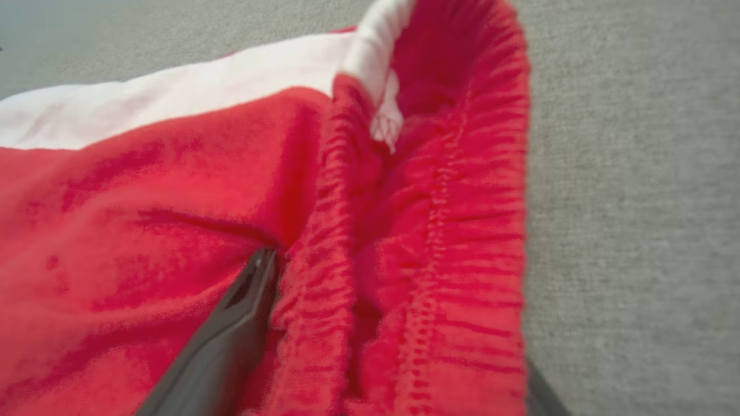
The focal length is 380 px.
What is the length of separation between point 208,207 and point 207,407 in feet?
0.173

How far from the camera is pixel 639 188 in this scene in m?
0.091

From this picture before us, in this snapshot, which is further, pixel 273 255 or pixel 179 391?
pixel 273 255

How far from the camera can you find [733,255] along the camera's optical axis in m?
0.079

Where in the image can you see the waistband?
(437, 246)

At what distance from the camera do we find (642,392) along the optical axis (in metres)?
0.071

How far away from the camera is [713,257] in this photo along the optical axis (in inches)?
3.14

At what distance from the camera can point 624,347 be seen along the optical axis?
75 millimetres

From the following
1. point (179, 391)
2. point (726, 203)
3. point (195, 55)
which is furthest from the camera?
point (195, 55)

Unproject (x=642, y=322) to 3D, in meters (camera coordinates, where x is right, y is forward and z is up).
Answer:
(0.054, 0.077, -0.023)

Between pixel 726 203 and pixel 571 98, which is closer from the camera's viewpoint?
pixel 726 203

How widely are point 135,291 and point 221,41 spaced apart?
14.8cm

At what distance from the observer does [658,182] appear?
3.58 inches

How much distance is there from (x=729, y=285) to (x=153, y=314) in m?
0.127

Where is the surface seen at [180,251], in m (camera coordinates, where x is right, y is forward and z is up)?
(-0.051, 0.097, -0.012)

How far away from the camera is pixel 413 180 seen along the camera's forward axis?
0.299 ft

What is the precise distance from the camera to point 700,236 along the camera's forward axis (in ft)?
0.271

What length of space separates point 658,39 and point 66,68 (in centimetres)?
33.5
